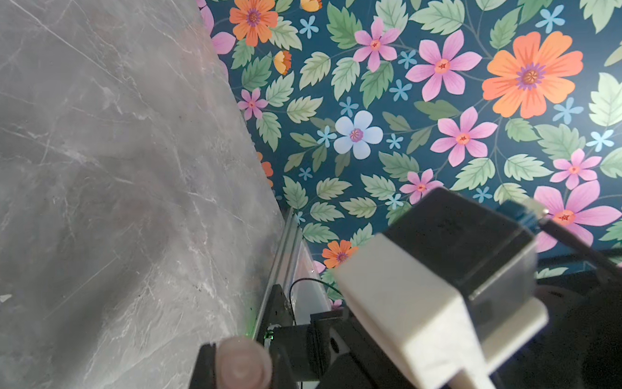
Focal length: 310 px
> Estimate the distance between the camera and the spot at pixel [506, 317]. [millimetres] Tell me briefly.
The spot at pixel [506, 317] sits 98 mm from the camera.
> Estimate depth: the peach cap at [241, 379]. [millimetres] Use a full sentence.
Measured from the camera, the peach cap at [241, 379] is 74 mm away.
> Would the spot at pixel [56, 83] be more than 90 mm from the camera in this shot? Yes or no?
Yes.
> Next, the distance between the spot at pixel [506, 317] and the peach cap at [241, 379]. [millimetres] Use a full sentence.
distance from the spot at pixel [506, 317] to the peach cap at [241, 379] is roughly 73 mm
